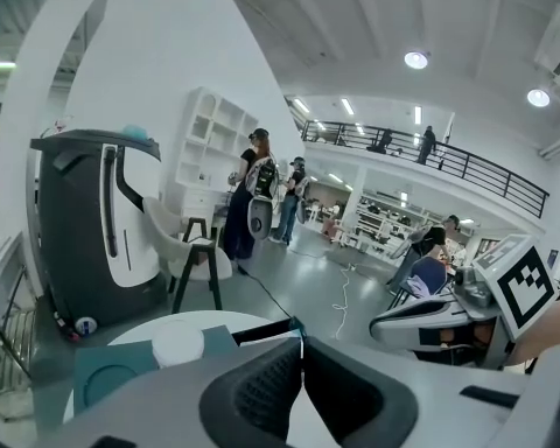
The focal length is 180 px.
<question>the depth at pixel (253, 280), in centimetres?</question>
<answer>192.8 cm</answer>
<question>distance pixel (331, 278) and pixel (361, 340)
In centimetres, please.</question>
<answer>125.7 cm</answer>
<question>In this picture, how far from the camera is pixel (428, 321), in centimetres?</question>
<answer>11.3 cm</answer>
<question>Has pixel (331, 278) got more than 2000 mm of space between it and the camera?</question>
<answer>Yes</answer>
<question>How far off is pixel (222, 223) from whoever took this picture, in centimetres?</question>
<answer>247.4 cm</answer>
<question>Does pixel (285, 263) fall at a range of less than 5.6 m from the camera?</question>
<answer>Yes</answer>
